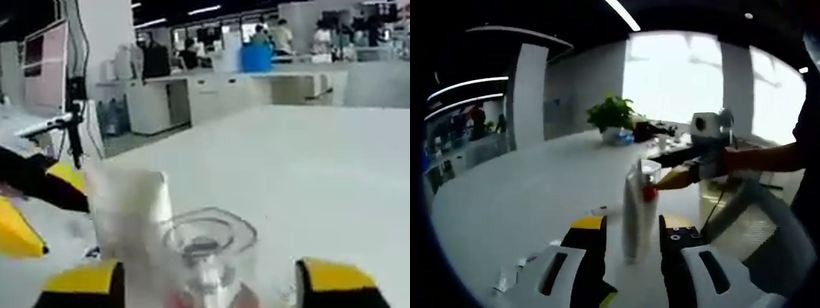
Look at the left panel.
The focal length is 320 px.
Is the tube located at <132, 211> more distant from the camera than 80 mm?
A. Yes
B. No

A

Which one is closer up, the point at <289, 281> or the point at <225, 270>?
A. the point at <225, 270>
B. the point at <289, 281>

A

Estimate depth: the point at <204, 32>.
A. 14746 mm
B. 24857 mm
C. 5190 mm
D. 8748 mm

C

Of the point at <125, 125> and the point at <368, 240>, which lies nearer to the camera?
A. the point at <368, 240>
B. the point at <125, 125>

A

From the camera's point of view, is the point at <38, 217> or the point at <391, 114> farther away?
A. the point at <38, 217>
B. the point at <391, 114>

B

